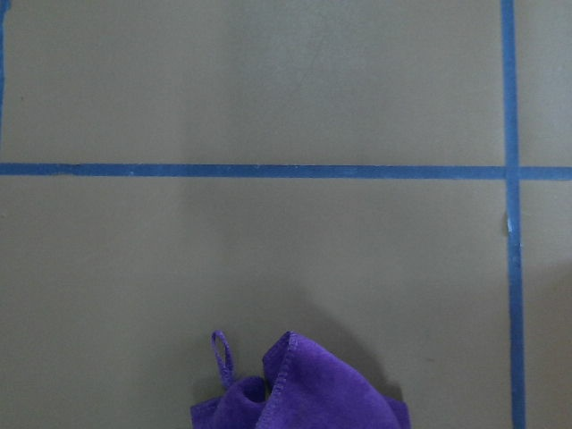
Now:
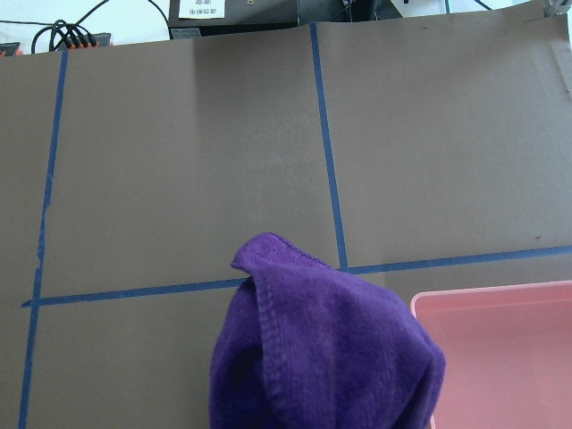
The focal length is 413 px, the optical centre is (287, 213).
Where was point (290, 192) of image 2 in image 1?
[430, 21]
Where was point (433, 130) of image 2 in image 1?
out of view
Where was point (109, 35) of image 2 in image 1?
out of view
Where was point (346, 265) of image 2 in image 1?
[516, 163]
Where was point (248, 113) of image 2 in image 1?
out of view
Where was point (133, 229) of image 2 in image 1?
[152, 61]
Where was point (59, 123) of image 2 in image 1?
out of view
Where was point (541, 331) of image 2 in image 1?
out of view
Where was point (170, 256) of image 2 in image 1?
[213, 115]
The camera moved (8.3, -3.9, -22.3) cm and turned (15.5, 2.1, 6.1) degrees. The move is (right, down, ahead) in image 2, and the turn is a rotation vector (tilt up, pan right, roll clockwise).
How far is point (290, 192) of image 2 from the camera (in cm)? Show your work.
Match in image 1: (430, 21)
Lens distortion: small
Without the rotation = (430, 21) rotated by (-15.5, -2.1, -6.1) degrees = (388, 134)
Disparity in x = 388 − 290 = 98 px
Pixels from centre = 388 − 287 = 101 px
Depth = (focal length × move right − pixels from centre × move ahead) / disparity = (413 × 8.3 − 101 × (-22.3)) / 98 = (3427.9 − (-2252.3)) / 98 = 5680.2 / 98 = 58.0 cm
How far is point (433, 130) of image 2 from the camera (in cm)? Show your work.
Match in image 1: out of view, so can't triangulate
Estimated depth ≈ 60.4 cm
